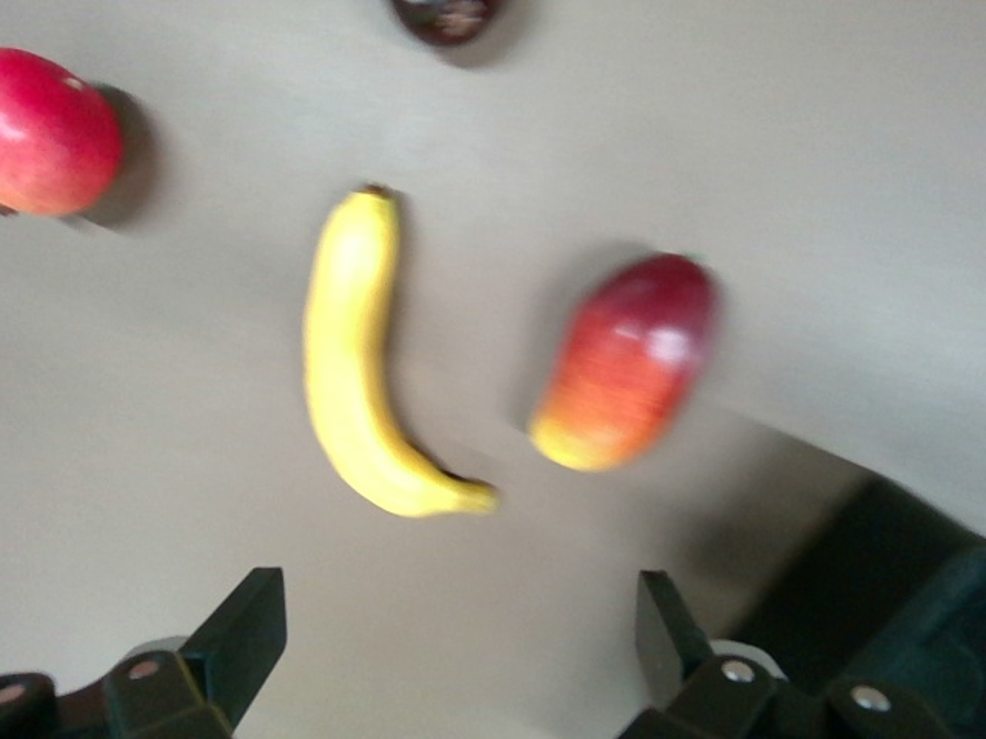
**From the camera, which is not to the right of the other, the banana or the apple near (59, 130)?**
The apple.

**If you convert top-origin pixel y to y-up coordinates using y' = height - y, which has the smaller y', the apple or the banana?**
The banana.

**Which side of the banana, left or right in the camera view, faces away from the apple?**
Right.

